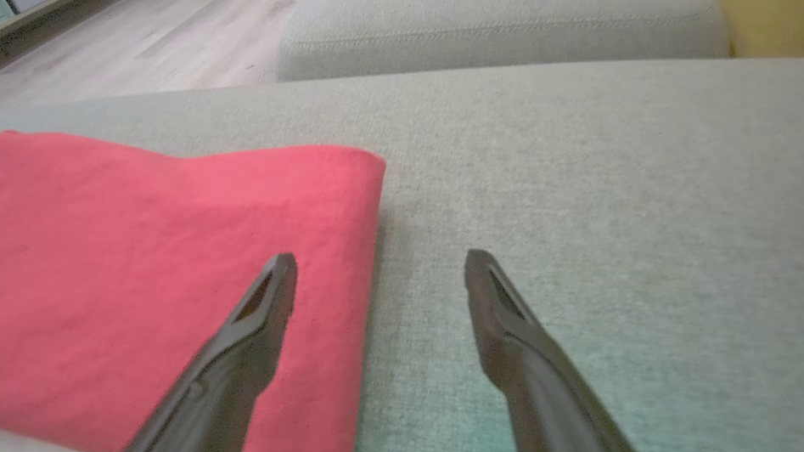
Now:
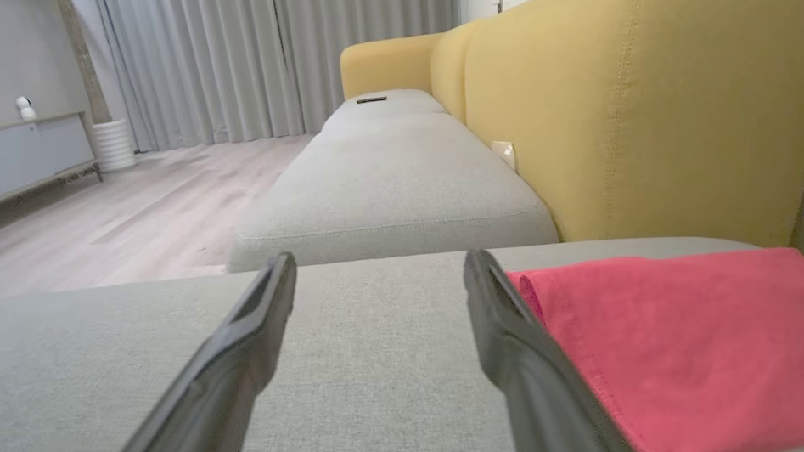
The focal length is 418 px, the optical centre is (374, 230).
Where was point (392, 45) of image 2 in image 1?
out of view
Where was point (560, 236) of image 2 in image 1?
[733, 50]
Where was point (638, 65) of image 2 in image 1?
out of view
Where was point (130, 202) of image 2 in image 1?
[171, 12]
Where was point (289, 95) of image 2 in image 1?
out of view
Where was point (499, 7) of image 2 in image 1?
out of view
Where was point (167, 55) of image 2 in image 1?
out of view
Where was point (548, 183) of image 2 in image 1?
out of view
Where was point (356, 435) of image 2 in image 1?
hidden
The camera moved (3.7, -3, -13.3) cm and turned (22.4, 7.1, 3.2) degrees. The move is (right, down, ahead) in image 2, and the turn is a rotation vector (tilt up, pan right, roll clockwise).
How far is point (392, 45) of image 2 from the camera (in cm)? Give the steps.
Same point in image 1: out of view, so can't triangulate
Estimated depth: about 282.4 cm
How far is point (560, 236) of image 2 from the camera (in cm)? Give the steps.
Same point in image 1: (733, 50)
Lens distortion: too large to triangulate
Estimated depth: about 69.9 cm
